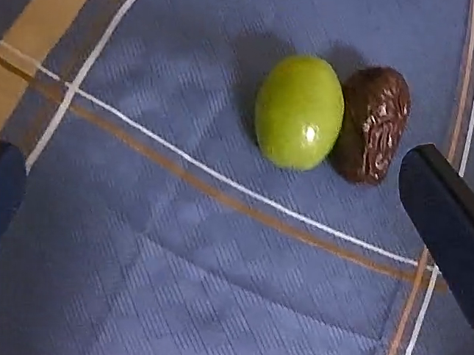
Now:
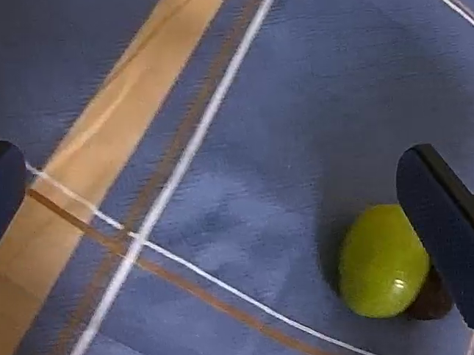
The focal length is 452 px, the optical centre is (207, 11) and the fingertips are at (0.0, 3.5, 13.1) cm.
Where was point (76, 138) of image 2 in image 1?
[29, 13]
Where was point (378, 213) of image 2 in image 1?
[295, 64]
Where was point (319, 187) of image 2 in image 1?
[241, 46]
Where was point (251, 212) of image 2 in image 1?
[173, 65]
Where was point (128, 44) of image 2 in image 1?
out of view
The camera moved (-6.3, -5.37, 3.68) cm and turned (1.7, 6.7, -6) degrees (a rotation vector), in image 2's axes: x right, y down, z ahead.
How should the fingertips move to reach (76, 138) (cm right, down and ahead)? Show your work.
Match in image 1: (29, 13)
Lens distortion: too large to triangulate
Depth by eye ≈ 16.9 cm
Right of the camera ≈ -5.2 cm
Down from the camera ≈ 5.0 cm
Offset = (right, down, depth) − fingertips = (-5.2, 5.0, 16.9) − (0.0, 3.5, 13.1) = (-5.2, 1.5, 3.8) cm
Would closing now pinch that exact spot? no
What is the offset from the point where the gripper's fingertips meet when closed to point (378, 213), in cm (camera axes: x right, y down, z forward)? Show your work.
Match in image 1: (295, 64)
Lens distortion: too large to triangulate
Depth by eye ≈ 16.6 cm
Right of the camera ≈ 7.1 cm
Down from the camera ≈ 8.4 cm
Offset = (right, down, depth) − fingertips = (7.1, 8.4, 16.6) − (0.0, 3.5, 13.1) = (7.1, 4.9, 3.5) cm
Would closing now pinch that exact spot? no
